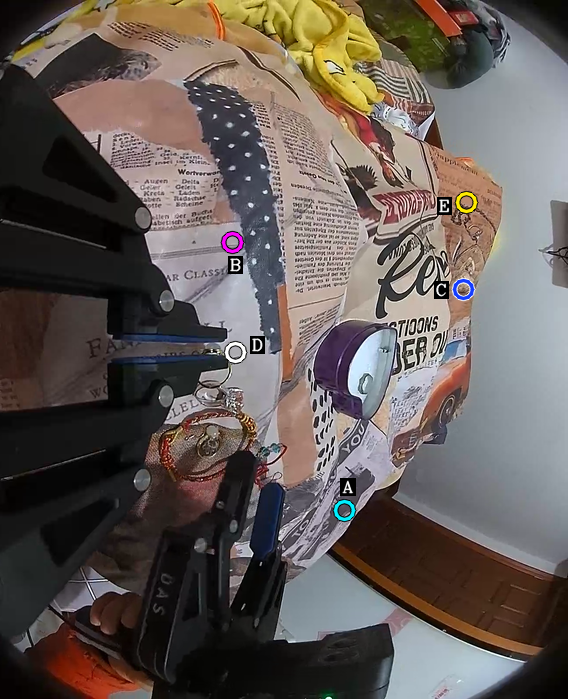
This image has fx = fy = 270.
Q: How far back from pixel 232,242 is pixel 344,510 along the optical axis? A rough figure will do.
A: about 21cm
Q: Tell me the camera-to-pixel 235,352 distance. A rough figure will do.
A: about 15cm
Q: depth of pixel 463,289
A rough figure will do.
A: about 52cm
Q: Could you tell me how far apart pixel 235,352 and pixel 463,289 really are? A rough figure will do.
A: about 59cm
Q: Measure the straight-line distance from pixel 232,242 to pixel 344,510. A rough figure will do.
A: about 39cm
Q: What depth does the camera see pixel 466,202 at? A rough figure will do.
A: about 42cm
